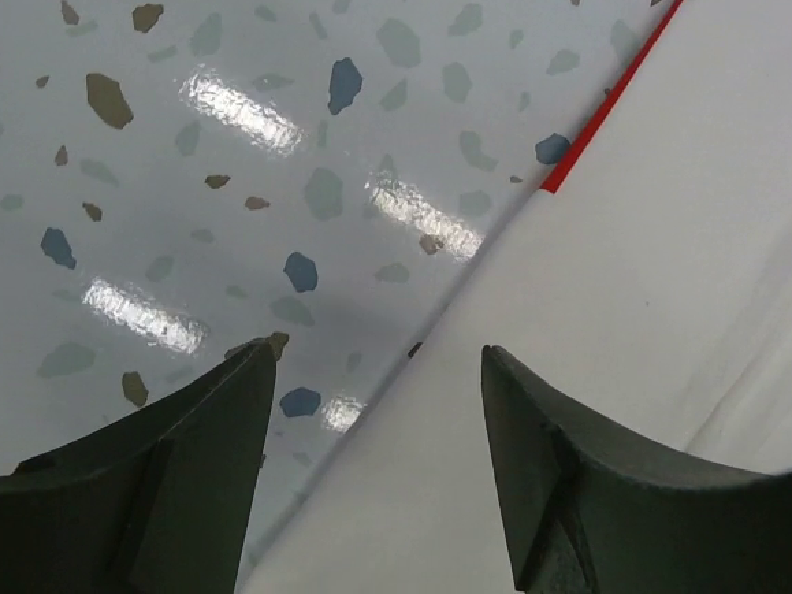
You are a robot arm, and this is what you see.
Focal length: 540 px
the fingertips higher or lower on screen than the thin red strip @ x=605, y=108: lower
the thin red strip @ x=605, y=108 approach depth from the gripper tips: 0.12 metres
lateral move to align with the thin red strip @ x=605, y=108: 0.09 metres to the right
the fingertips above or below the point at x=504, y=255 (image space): below
